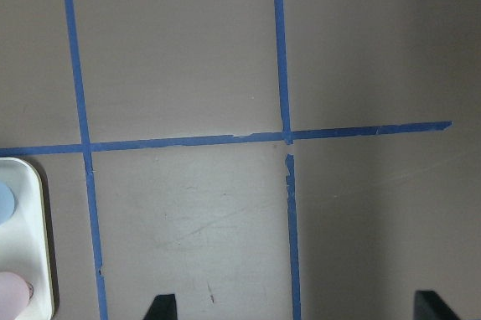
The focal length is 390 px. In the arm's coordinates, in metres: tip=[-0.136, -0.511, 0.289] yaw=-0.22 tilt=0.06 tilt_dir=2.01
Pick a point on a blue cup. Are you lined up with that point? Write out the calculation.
Blue cup: at (2, 195)
Spot straight below the gripper: (285, 193)
Offset right in the picture ~ -0.331 m
Offset up in the picture ~ 0.006 m
Picture right, in the arm's axes = (cos(yaw), sin(yaw)) = (cos(-0.22), sin(-0.22)) = (0.976, -0.218)
Picture up, in the arm's axes = (-sin(yaw), cos(yaw)) = (0.218, 0.976)
Move = offset right * picture right + offset up * picture up = -0.331 * (0.976, -0.218) + 0.006 * (0.218, 0.976) = (-0.322, 0.078) m
New position = tip + move = (-0.136, -0.511) + (-0.322, 0.078) = (-0.458, -0.433) m
Length of the move = sqrt((-0.322)**2 + 0.078**2) = 0.331 m
Lined up (within 0.02 m)? 0.331 >= 0.02, so no
